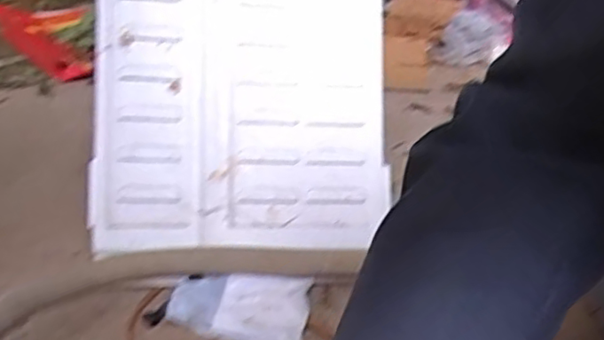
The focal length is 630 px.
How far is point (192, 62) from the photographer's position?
79.5 centimetres

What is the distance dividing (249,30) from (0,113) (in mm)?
624

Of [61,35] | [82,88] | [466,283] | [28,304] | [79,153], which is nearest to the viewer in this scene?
[466,283]

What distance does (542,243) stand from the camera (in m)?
0.29

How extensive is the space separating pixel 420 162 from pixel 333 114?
0.49 m

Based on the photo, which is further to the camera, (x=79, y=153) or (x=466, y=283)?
(x=79, y=153)

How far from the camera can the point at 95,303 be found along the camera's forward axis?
73.4 cm

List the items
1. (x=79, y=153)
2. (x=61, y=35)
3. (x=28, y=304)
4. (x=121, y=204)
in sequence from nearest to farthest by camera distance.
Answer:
1. (x=28, y=304)
2. (x=121, y=204)
3. (x=79, y=153)
4. (x=61, y=35)

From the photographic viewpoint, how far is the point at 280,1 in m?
0.81

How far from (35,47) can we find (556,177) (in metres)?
1.34

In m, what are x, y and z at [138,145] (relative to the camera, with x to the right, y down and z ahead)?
(-0.196, -0.029, 0.777)

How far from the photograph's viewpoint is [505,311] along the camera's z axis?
0.903 feet

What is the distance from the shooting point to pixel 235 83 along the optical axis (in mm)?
798

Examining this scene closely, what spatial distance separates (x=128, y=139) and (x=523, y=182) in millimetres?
580

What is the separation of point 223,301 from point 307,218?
14.6 centimetres

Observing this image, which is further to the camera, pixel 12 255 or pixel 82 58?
pixel 82 58

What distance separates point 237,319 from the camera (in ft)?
2.33

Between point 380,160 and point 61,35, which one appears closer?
point 380,160

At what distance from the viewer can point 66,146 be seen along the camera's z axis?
3.505ft

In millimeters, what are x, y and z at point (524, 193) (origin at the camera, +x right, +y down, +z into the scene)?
(104, 11, 288)

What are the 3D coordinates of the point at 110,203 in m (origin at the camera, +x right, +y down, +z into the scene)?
(-0.226, 0.041, 0.760)

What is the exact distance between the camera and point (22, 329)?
693 mm

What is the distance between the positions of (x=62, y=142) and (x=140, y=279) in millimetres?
423
